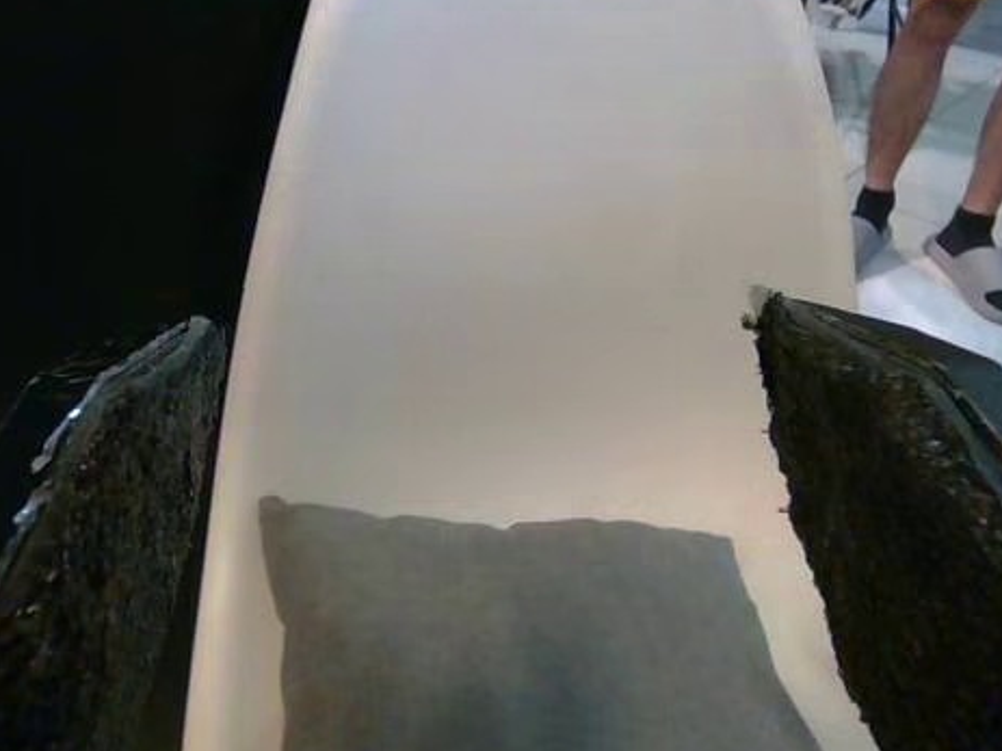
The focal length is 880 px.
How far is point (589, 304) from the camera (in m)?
0.508
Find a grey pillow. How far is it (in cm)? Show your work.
Location: (574, 643)
Edges: (286, 635), (762, 635)
Apparent size = 762 - 286 = 476 px
Actual size ≈ 25.4 cm
Depth = focal length * actual size / apparent size = 880 * 25.4 / 476 = 47.0 cm
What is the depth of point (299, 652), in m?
0.431
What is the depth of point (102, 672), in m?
0.073
